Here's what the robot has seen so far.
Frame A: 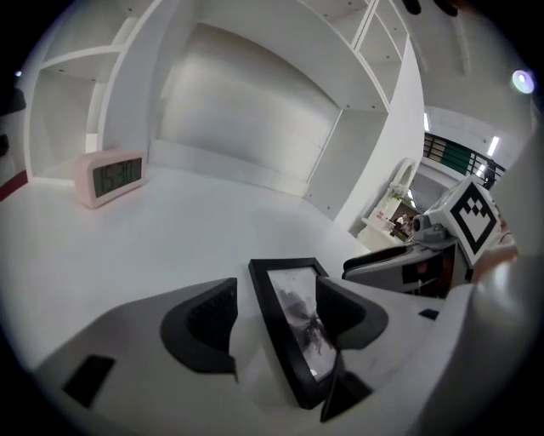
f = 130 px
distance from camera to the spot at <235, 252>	16.6 centimetres
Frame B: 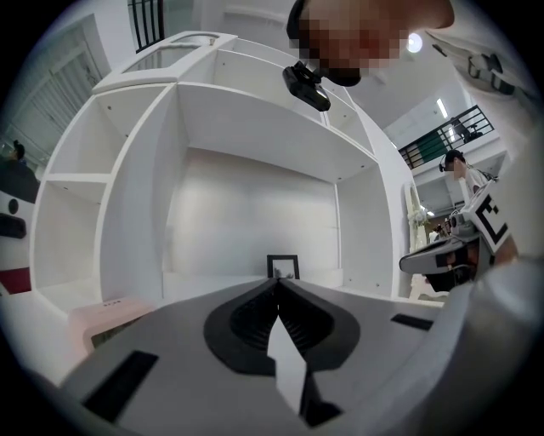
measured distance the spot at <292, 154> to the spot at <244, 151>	17.9 centimetres
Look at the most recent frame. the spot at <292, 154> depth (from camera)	45.0 centimetres
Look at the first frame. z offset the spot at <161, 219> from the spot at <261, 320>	5.6 centimetres
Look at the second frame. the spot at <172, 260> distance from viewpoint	35.8 centimetres
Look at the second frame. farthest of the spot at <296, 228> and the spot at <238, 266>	the spot at <296, 228>
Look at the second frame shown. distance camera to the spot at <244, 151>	43.1 centimetres
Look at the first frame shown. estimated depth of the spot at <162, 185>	23.4 centimetres
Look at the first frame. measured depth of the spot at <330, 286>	6.7 centimetres
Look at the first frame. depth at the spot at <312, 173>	64.1 centimetres
